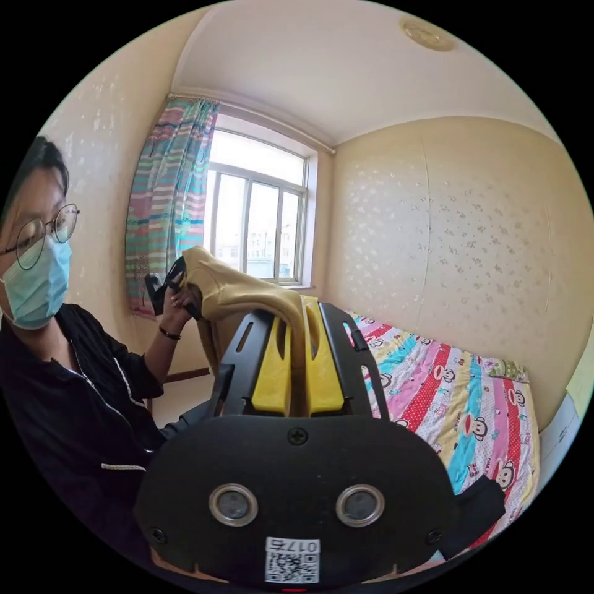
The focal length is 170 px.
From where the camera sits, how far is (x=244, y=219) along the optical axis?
2.081 meters

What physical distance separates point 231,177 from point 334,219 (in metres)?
1.713

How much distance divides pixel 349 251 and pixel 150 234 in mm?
2521

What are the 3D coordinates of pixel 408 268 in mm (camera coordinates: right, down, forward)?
(1377, -396, 1834)

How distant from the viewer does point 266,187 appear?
7.198 feet

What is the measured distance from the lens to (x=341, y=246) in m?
2.604

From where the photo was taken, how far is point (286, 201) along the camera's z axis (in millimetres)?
2475

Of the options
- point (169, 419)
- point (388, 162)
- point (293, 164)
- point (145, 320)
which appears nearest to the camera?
point (169, 419)

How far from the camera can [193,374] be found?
6.077ft

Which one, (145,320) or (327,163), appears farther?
(327,163)

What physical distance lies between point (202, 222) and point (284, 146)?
1966mm

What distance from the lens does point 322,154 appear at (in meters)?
2.284

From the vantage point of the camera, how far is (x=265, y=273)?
8.321 ft

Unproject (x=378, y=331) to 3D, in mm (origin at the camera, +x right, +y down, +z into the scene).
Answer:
(978, 363, 1888)

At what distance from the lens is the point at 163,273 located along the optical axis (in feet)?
3.992

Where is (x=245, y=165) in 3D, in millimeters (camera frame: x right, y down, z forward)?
(-707, -1895, 1914)

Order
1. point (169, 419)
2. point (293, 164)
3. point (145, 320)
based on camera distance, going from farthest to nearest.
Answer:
point (293, 164) > point (145, 320) > point (169, 419)

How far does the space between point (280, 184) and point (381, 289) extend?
2.131 metres

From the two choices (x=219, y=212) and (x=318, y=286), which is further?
(x=318, y=286)

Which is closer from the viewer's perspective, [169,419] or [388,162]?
[169,419]

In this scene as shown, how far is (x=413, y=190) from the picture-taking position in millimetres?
1581

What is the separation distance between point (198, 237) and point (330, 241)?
6.732ft

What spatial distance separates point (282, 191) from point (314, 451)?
2.883 metres
